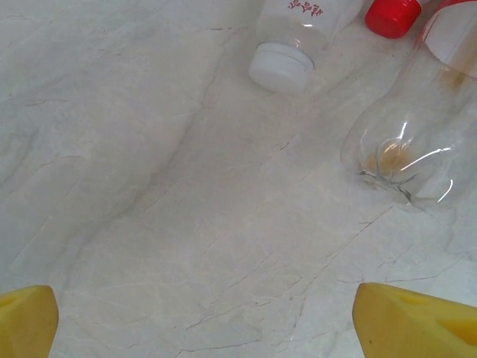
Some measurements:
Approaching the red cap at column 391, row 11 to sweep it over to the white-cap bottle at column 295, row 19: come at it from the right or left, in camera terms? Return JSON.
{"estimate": "right"}

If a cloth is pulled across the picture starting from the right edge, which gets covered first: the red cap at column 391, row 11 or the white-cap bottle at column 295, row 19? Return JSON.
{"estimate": "the red cap"}

